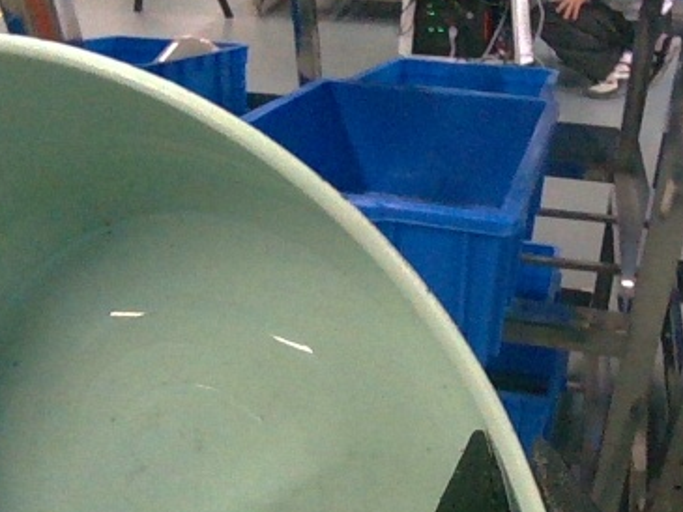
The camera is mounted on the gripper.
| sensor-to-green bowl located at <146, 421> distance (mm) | 121 |
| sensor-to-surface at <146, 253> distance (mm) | 115 |
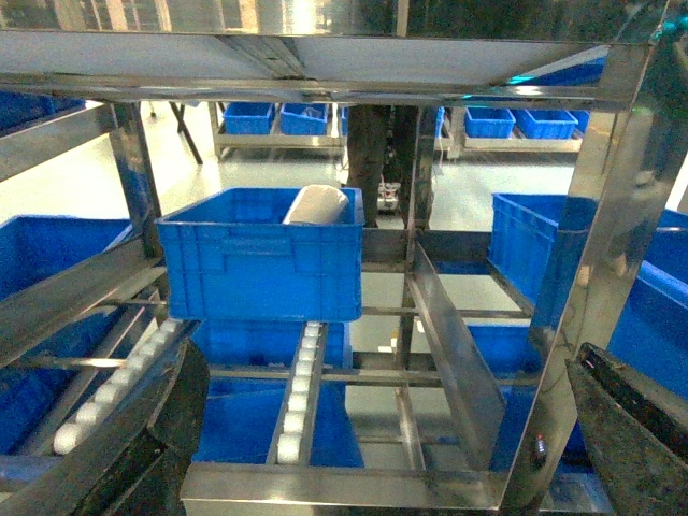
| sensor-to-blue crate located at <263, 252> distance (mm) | 650 |
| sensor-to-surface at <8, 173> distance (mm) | 672 |
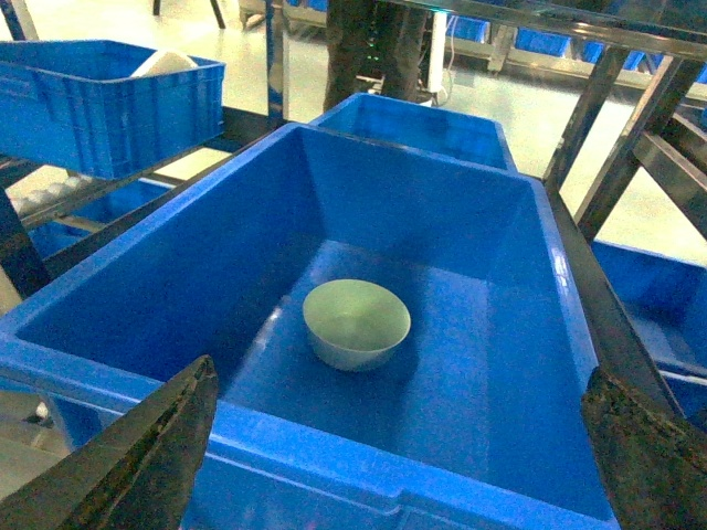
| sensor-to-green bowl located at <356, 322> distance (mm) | 569 |
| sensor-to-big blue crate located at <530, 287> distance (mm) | 458 |
